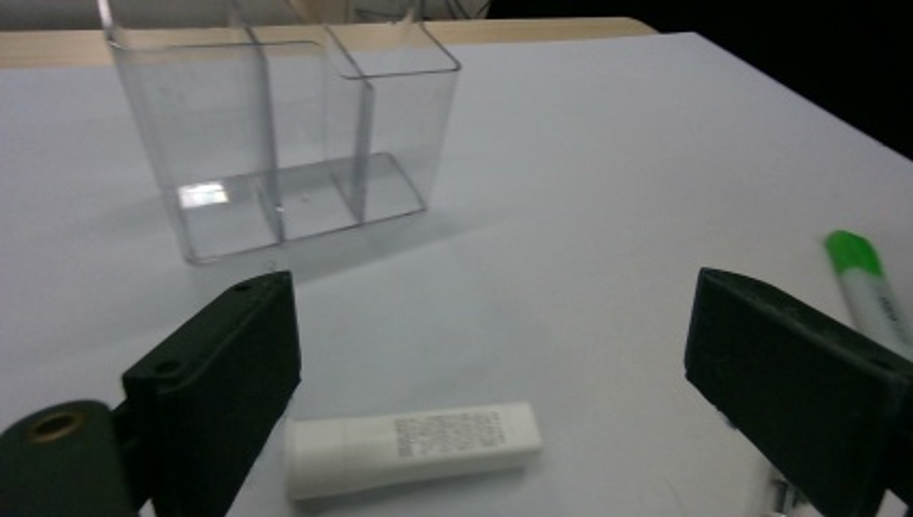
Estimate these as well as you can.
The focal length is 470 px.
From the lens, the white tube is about 15.6 centimeters away.
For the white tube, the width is 2.2 centimeters.
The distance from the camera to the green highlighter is 28.2 centimeters.
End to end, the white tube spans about 8.7 centimeters.
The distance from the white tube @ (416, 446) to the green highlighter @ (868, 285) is 29.7 centimeters.
